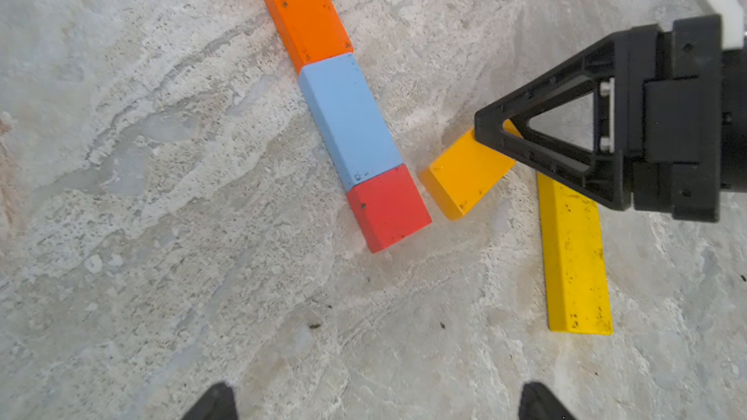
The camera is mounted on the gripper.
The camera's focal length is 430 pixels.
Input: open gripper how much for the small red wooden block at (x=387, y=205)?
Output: Around 3.2 cm across.
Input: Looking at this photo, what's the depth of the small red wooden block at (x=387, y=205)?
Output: Roughly 20.1 cm from the viewpoint.
